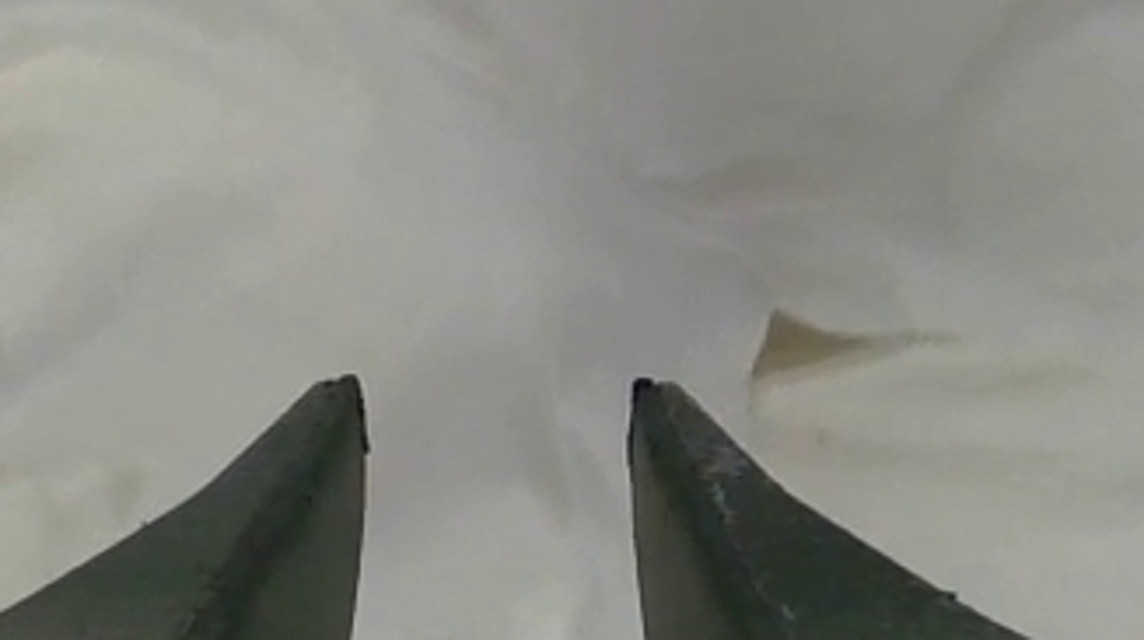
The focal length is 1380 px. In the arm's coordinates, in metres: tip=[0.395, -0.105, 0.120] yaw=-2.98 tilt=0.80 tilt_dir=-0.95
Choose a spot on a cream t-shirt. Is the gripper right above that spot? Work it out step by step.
Cream t-shirt: at (1061, 22)
Where the gripper would land: (748, 250)
Error right in the image: about 0.049 m
Error up in the image: about 0.040 m
Image right, in the arm's axes = (cos(yaw), sin(yaw)) = (cos(-2.98), sin(-2.98)) = (-0.987, -0.161)
Image up, in the arm's axes = (-sin(yaw), cos(yaw)) = (0.161, -0.987)
Move = error right * image right + error up * image up = 0.049 * (-0.987, -0.161) + 0.040 * (0.161, -0.987) = (-0.042, -0.047) m
Target = tip + move = (0.395, -0.105) + (-0.042, -0.047) = (0.353, -0.152) m
Length of the move = sqrt((-0.042)^2 + (-0.047)^2) = 0.063 m
Lined up (within 0.02 m)? 0.063 >= 0.02, so no
